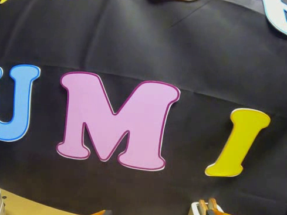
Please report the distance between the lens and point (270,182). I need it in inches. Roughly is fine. 22
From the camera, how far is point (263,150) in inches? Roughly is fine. 23
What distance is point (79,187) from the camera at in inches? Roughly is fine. 24
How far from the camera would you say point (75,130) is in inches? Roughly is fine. 22
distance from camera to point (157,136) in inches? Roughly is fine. 22
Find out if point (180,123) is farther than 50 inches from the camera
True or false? False
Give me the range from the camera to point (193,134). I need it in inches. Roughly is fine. 23
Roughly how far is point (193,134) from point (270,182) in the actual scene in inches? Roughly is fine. 16
